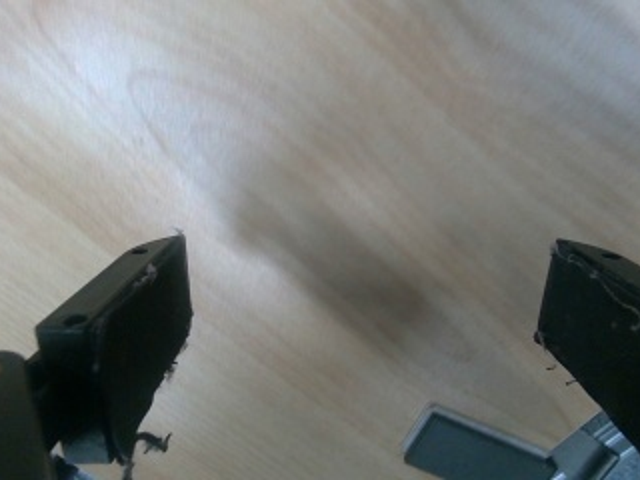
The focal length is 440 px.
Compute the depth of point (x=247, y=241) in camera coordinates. Approximately 126 mm
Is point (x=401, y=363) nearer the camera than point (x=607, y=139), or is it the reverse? Point (x=607, y=139)
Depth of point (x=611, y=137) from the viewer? Approximately 111 mm
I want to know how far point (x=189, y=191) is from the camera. Approximately 123 mm
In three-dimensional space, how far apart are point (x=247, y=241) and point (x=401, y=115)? Approximately 55 mm
